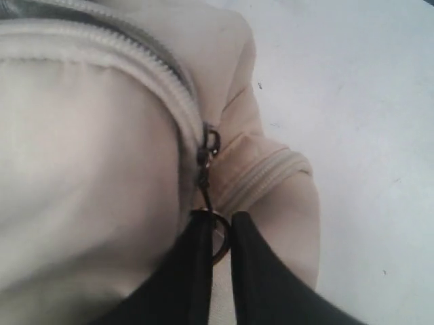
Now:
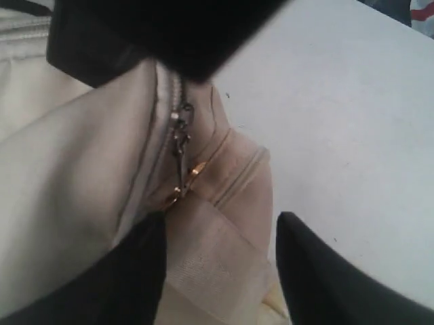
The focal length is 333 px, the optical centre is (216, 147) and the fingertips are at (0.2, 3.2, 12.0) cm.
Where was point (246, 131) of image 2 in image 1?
[281, 135]
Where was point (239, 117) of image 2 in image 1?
[271, 114]
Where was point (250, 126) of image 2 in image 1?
[285, 125]
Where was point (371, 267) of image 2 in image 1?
out of view
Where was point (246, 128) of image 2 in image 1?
[280, 128]
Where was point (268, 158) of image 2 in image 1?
[309, 171]
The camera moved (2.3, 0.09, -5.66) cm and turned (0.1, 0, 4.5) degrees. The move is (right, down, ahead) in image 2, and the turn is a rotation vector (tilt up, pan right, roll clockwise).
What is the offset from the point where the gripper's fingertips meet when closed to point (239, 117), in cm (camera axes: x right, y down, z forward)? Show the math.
Match in image 1: (271, 114)
Lens distortion: small
With the camera's turn undone = (271, 114) rotated by (-0.1, 0, -4.5) degrees = (268, 110)
Shift in x = 268 - 239 = 29 px
Pixels from centre = 268 - 216 = 52 px
Depth = (focal length * move right - pixels from centre * move ahead) / shift = (333 * 2.3 - 52 * (-5.66)) / 29 = (765.9 - (-294.32)) / 29 = 1060.22 / 29 = 36.6 cm
Right of the camera = (x - centre x) * depth / focal length = (239 - 216) * 36.6 / 333 = 2.5 cm
Down from the camera = (y - centre y) * depth / focal length = (117 - 147) * 36.6 / 333 = -3.3 cm
From the fingertips = (right, down, depth) - fingertips = (2.5, -3.3, 36.6) - (0.2, 3.2, 12.0) = (2.3, -6.5, 24.6) cm
Between the fingers? no
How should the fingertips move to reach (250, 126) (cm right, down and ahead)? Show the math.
Match in image 1: (285, 125)
Lens distortion: small
With the camera's turn undone = (285, 125) rotated by (-0.1, 0, -4.5) degrees = (283, 120)
Shift in x = 283 - 250 = 33 px
Pixels from centre = 283 - 216 = 67 px
Depth = (focal length * move right - pixels from centre * move ahead) / shift = (333 * 2.3 - 67 * (-5.66)) / 33 = (765.9 - (-379.22)) / 33 = 1145.12 / 33 = 34.7 cm
Right of the camera = (x - centre x) * depth / focal length = (250 - 216) * 34.7 / 333 = 3.5 cm
Down from the camera = (y - centre y) * depth / focal length = (126 - 147) * 34.7 / 333 = -2.2 cm
From the fingertips = (right, down, depth) - fingertips = (3.5, -2.2, 34.7) - (0.2, 3.2, 12.0) = (3.3, -5.4, 22.7) cm
Between the fingers? no
